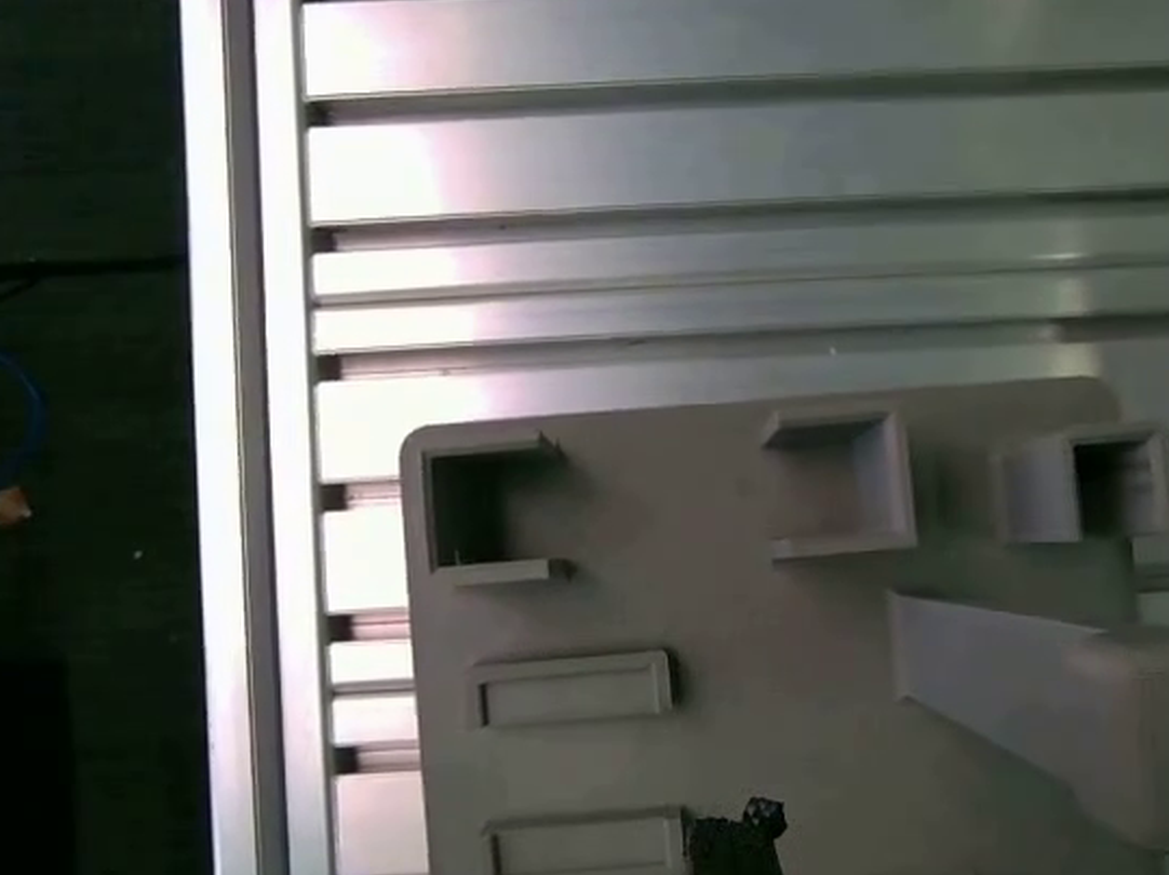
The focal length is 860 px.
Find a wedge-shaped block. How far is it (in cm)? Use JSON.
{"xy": [1113, 711], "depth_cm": 12.0}
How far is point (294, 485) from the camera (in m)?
0.260
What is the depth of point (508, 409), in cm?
26.2
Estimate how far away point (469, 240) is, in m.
0.264
